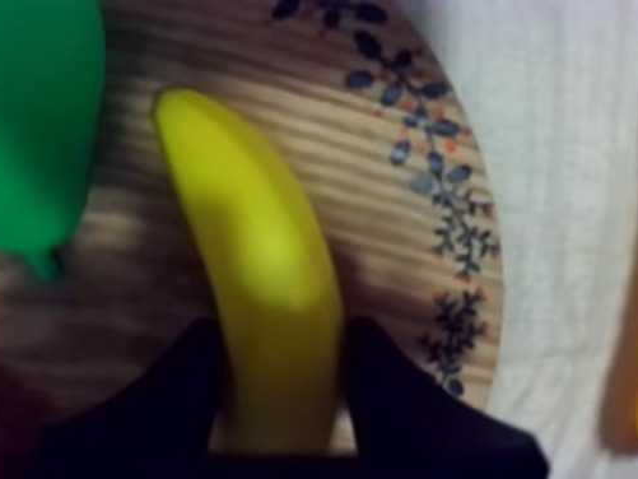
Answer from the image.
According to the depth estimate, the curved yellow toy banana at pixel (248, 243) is 0.11 meters from the camera.
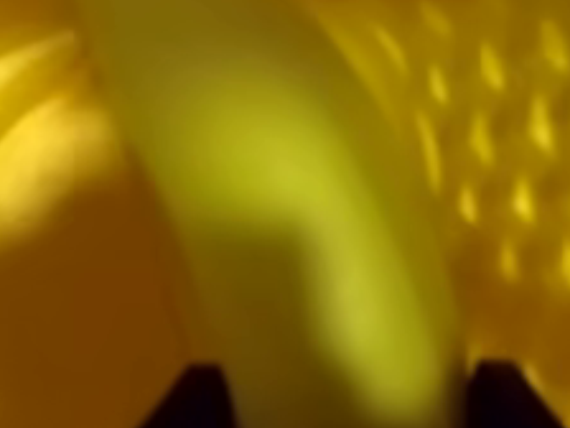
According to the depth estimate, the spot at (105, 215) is 0.24 meters from the camera.
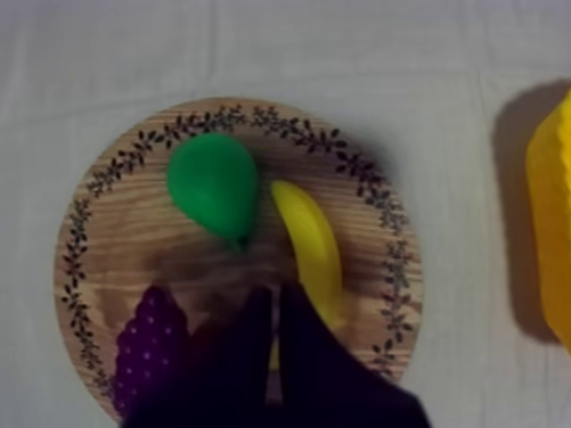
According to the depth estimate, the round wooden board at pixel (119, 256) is 0.35 meters from the camera.
